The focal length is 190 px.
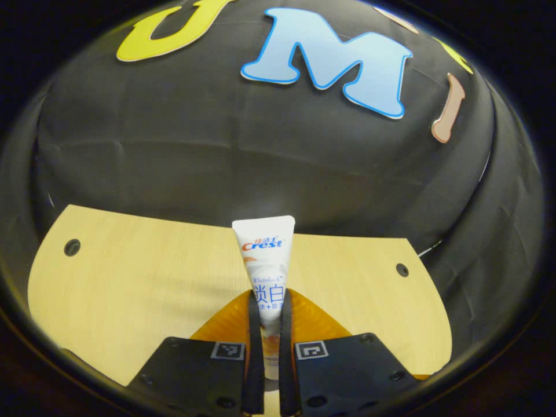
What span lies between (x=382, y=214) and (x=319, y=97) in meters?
0.479

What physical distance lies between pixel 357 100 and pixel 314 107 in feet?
0.376

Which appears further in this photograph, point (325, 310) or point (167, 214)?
point (167, 214)

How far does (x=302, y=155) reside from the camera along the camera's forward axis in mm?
433

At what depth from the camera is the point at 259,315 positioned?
9.6 cm

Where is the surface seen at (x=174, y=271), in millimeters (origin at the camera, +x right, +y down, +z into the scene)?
(-208, 147, 315)

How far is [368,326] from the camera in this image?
29.6 cm

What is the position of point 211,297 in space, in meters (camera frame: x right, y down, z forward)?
(-0.122, 0.193, 0.296)

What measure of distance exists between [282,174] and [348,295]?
0.370 meters

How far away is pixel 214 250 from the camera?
39.1 cm

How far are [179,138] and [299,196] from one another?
35.5cm

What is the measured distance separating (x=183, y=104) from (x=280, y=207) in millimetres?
397

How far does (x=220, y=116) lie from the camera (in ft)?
1.151

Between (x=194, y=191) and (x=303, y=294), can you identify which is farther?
(x=194, y=191)

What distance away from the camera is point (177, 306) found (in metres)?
0.259

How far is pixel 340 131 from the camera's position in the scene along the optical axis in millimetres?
398

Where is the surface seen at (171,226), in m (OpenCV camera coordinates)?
(-0.266, 0.051, 0.406)

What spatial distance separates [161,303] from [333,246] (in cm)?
45.0

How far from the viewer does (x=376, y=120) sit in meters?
0.379

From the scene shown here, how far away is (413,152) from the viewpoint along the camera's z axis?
435 millimetres

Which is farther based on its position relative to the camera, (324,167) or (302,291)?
(324,167)
